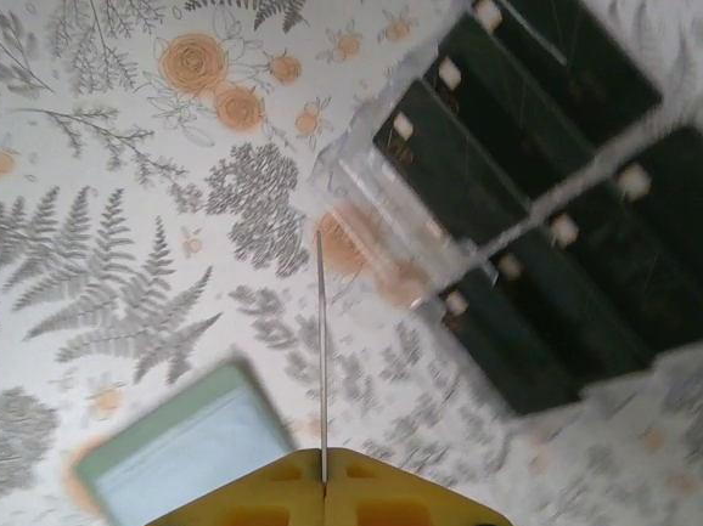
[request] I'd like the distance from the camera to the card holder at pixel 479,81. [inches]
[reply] About 8.6 inches.
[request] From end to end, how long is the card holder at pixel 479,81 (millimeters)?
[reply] I'd guess 85 millimeters.
